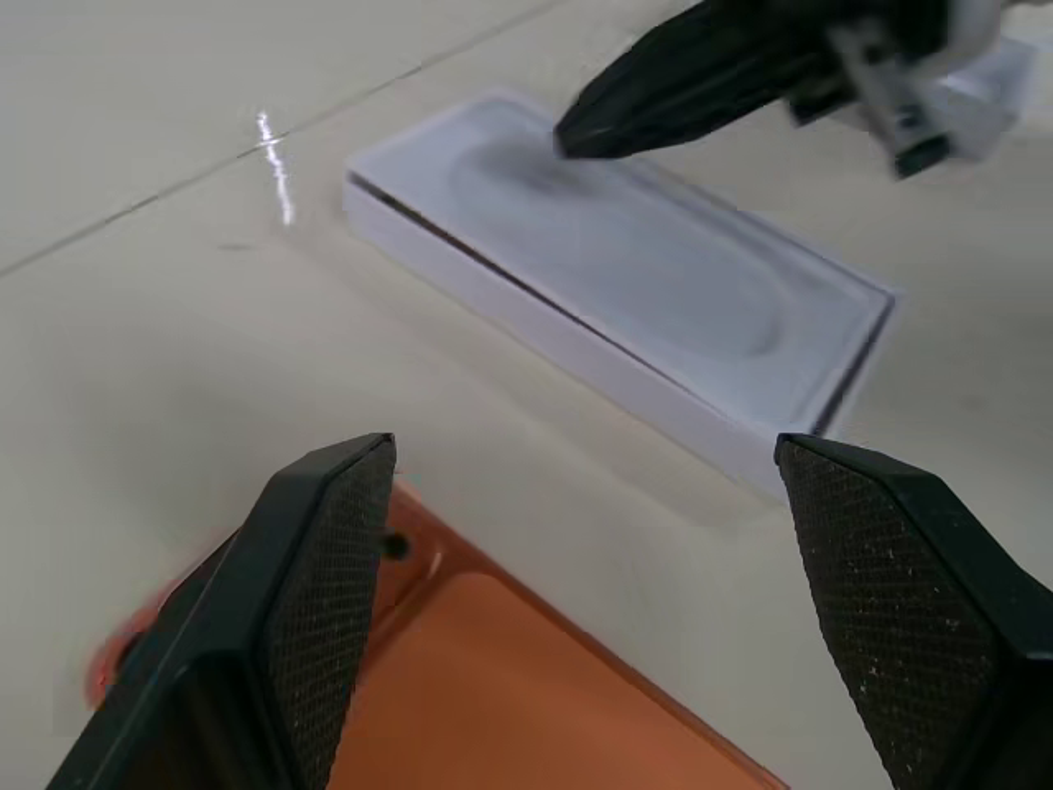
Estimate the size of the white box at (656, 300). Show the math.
Real size ≈ 17.0 cm
Endpoints: (374, 150), (850, 404)
Size in pixels = √((850 - 374)² + (404 - 150)²) = 540 px
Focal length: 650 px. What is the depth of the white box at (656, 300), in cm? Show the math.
Distance from the camera = focal length × real size / size in pixels = 650 × 17.0 / 540 = 20.5 cm
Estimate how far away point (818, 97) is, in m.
0.182
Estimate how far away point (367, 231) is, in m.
0.217
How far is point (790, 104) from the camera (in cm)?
18.7
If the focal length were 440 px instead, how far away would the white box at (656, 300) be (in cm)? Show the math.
Distance from the camera = focal length × real size / size in pixels = 440 × 17.0 / 540 = 13.9 cm
